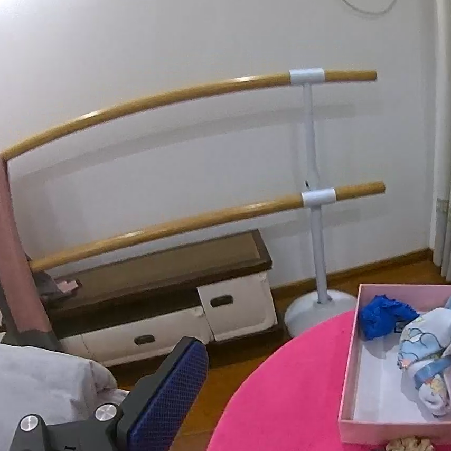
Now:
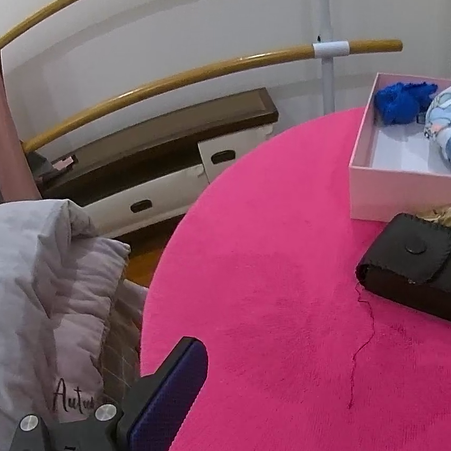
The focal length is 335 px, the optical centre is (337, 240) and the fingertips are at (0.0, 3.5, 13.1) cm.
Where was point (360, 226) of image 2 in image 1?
[349, 448]
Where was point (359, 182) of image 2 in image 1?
[346, 427]
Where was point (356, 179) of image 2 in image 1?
[343, 425]
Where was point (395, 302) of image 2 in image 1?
out of view
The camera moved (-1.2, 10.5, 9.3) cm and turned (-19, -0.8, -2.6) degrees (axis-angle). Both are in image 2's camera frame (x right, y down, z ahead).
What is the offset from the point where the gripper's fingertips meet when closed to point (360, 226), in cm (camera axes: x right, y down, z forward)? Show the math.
In image 1: (349, 448)
Lens distortion: too large to triangulate
Estimated depth ≈ 27.8 cm
Right of the camera = (x − centre x) × depth / focal length = (360 − 337) × 27.8 / 335 = 1.9 cm
Down from the camera = (y − centre y) × depth / focal length = (226 − 240) × 27.8 / 335 = -1.2 cm
Offset = (right, down, depth) − fingertips = (1.9, -1.2, 27.8) − (0.0, 3.5, 13.1) = (1.9, -4.7, 14.7) cm
Between the fingers? no
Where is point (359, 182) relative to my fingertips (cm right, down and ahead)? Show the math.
In image 1: (346, 427)
Lens distortion: too large to triangulate
Estimated depth ≈ 25.9 cm
Right of the camera ≈ 1.8 cm
Down from the camera ≈ -4.6 cm
Offset = (right, down, depth) − fingertips = (1.8, -4.6, 25.9) − (0.0, 3.5, 13.1) = (1.8, -8.1, 12.8) cm
Between the fingers? no
